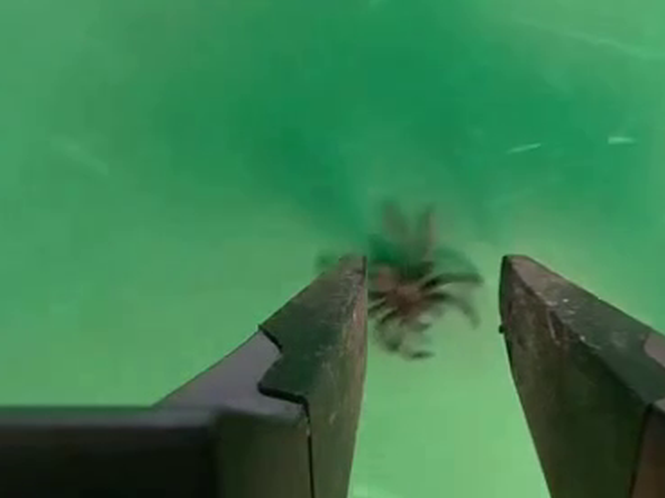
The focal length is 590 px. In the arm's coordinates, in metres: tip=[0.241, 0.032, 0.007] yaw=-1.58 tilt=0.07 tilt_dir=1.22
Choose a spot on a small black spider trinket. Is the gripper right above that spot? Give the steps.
Small black spider trinket: pixel (413, 285)
Spot straight below the gripper: (450, 256)
Offset right in the image ≈ -0.008 m
Offset up in the image ≈ -0.007 m
Image right, in the arm's axes = (cos(yaw), sin(yaw)) = (cos(-1.58), sin(-1.58)) = (-0.009, -1.000)
Image up, in the arm's axes = (-sin(yaw), cos(yaw)) = (1.000, -0.009)
Move = offset right × image right + offset up × image up = -0.008 × (-0.009, -1.000) + (-0.007) × (1.000, -0.009) = (-0.007, 0.008) m
New position = tip + move = (0.241, 0.032) + (-0.007, 0.008) = (0.234, 0.040) m
Distance to move = √((-0.007)² + 0.008²) = 0.011 m
Lined up (within 0.02 m)? 0.011 < 0.02, so yes
